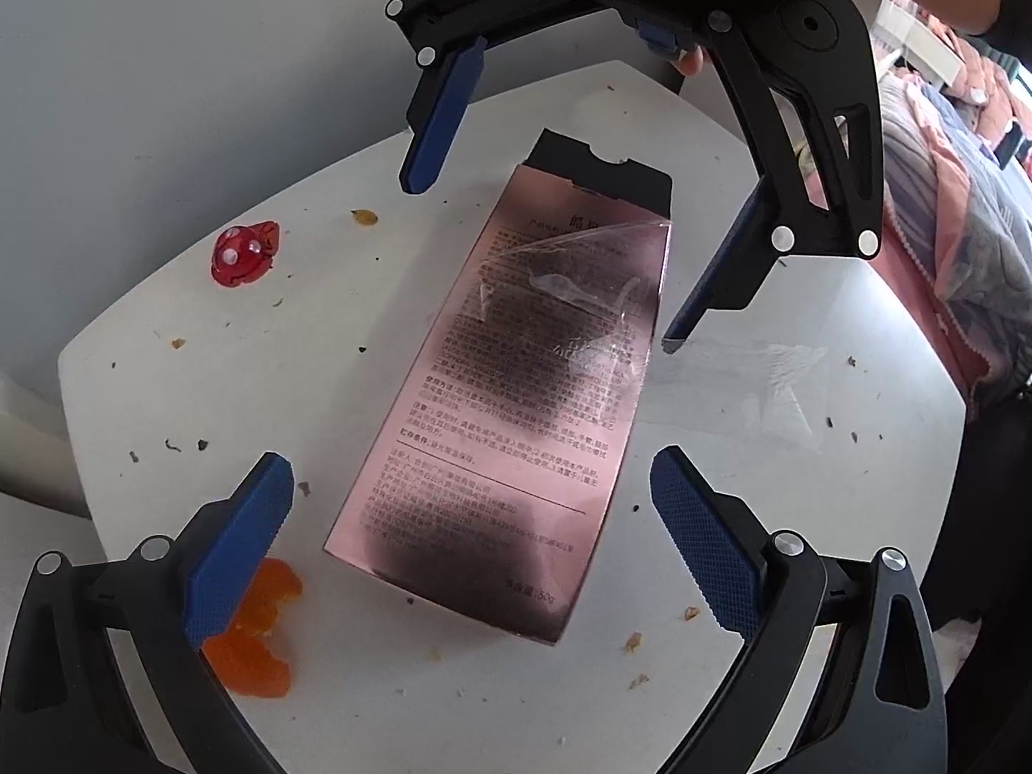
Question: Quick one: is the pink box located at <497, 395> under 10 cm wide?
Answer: Yes

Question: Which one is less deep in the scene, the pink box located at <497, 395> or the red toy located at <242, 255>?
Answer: The pink box

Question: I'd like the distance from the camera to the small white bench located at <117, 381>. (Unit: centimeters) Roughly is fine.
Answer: 13 cm

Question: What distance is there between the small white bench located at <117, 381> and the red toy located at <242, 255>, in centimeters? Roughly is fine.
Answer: 8 cm

